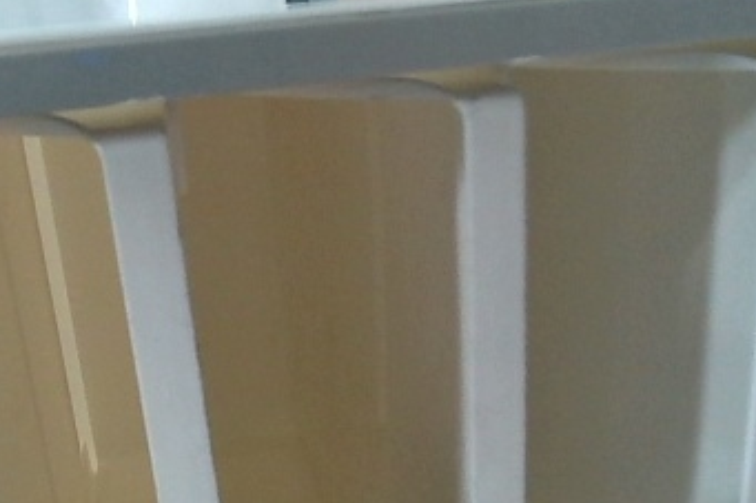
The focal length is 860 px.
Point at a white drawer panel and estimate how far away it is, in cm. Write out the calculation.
Location: (176, 437)
Edge pixels: (154, 467), (211, 459)
Size in the image = √((211 − 154)² + (467 − 459)²) = 58 px
Actual size ≈ 1.1 cm
Distance = focal length × actual size ÷ size in the image = 860 × 1.1 ÷ 58 = 16.3 cm
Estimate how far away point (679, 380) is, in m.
0.229
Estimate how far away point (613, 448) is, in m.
0.270
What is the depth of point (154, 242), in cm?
15.2
